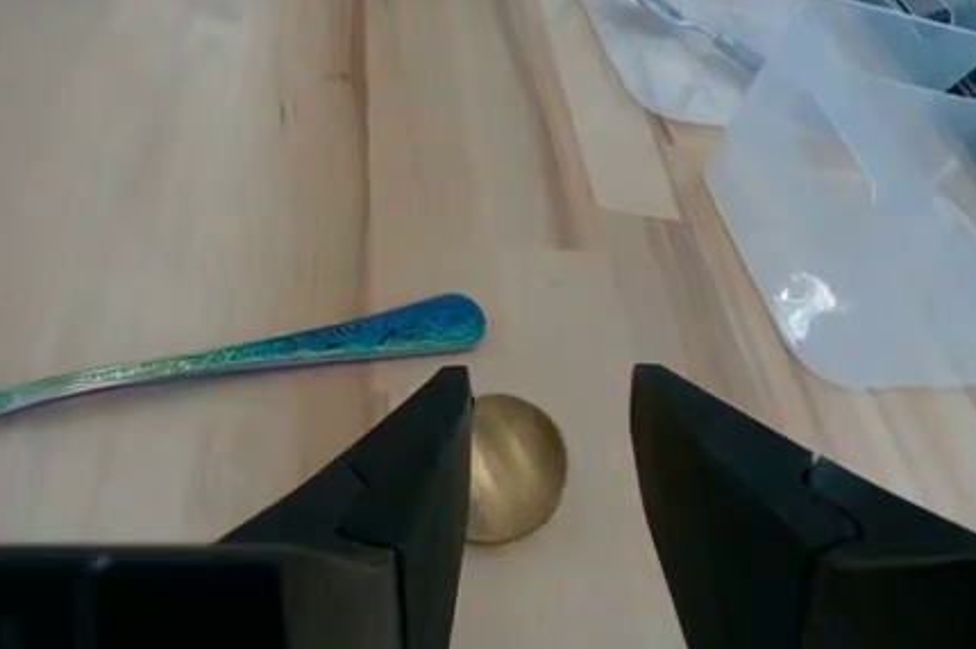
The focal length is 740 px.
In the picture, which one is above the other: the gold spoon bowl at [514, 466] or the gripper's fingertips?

the gripper's fingertips

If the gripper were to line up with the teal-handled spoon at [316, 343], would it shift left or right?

left

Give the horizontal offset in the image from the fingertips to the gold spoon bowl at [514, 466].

left 0.5 centimeters

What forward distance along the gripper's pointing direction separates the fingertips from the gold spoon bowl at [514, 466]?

~6.7 centimeters

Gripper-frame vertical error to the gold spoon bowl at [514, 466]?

down 6.2 centimeters

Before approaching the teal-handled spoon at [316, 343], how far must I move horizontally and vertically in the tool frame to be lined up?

left 6.1 centimeters, then down 4.0 centimeters

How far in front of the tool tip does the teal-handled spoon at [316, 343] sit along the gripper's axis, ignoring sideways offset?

~9.3 centimeters

